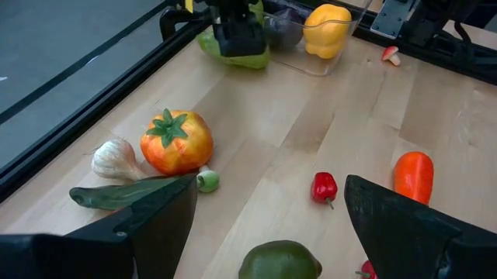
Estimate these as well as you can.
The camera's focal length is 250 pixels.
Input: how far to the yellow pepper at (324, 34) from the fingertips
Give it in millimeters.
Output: About 360 mm.
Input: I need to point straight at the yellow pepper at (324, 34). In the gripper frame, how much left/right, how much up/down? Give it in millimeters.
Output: 106 mm right, 81 mm up.
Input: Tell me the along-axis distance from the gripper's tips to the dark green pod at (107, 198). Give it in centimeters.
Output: About 13.0 cm.
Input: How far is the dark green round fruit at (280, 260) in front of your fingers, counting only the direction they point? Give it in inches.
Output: About 3.1 in.
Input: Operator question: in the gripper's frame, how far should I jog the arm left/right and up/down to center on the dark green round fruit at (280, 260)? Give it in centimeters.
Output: 1.6 cm right, 12.1 cm down.
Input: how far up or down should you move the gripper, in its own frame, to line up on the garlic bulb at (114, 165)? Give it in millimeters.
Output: 65 mm down.
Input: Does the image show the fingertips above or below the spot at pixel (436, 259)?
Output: Above.
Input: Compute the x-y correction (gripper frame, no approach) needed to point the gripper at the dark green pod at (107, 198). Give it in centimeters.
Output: 16.2 cm left, 9.0 cm down.
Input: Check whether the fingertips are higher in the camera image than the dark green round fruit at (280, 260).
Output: Yes.
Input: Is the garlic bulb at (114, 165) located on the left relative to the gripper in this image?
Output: Yes.
